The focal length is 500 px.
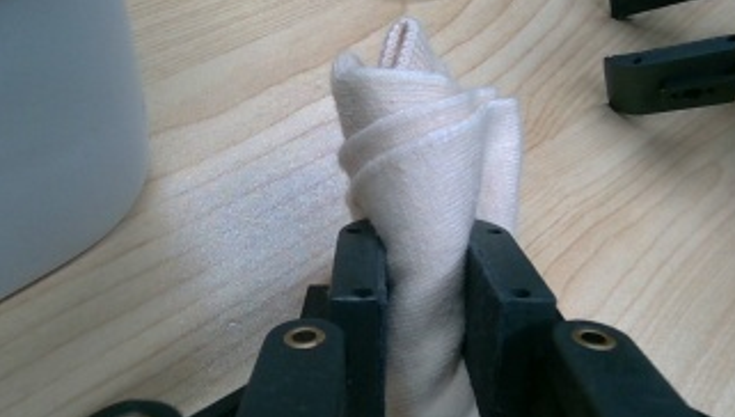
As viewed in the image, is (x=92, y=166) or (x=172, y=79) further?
(x=172, y=79)

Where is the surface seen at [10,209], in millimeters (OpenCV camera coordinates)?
(-63, 0, 88)

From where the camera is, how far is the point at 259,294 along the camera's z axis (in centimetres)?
12.5

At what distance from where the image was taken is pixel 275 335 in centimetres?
6.9

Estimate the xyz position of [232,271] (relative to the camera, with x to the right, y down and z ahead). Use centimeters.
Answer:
(-3.4, 1.6, 12.6)

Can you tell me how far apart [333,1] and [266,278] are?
0.363ft

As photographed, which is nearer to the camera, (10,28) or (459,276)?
(10,28)

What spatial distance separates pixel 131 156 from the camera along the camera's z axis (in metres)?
0.11

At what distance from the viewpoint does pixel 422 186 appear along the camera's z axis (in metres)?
0.09

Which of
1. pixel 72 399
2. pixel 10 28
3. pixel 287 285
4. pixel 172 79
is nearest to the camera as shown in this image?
pixel 10 28

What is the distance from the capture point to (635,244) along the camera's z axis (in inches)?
6.33

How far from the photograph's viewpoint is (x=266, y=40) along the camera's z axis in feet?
0.55

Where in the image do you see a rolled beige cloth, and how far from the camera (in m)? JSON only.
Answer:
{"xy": [431, 175], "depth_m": 0.085}

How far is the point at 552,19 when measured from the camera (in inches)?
8.27

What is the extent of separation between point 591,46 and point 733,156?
70mm

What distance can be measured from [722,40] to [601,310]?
99 millimetres

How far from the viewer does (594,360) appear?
0.205 feet

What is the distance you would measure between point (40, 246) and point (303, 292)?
5.9cm
